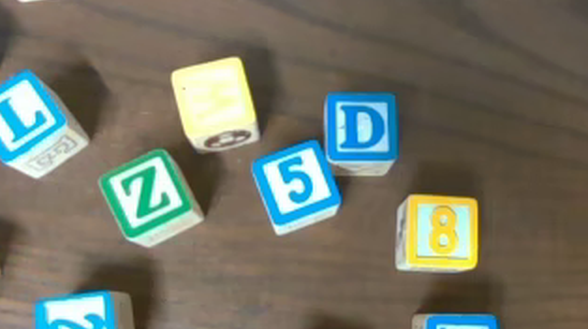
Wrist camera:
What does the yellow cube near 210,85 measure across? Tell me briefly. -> In reality, the yellow cube near 210,85 is 0.031 m wide.
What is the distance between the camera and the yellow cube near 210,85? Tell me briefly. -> Seen from the camera, the yellow cube near 210,85 lies at a depth of 0.259 m.
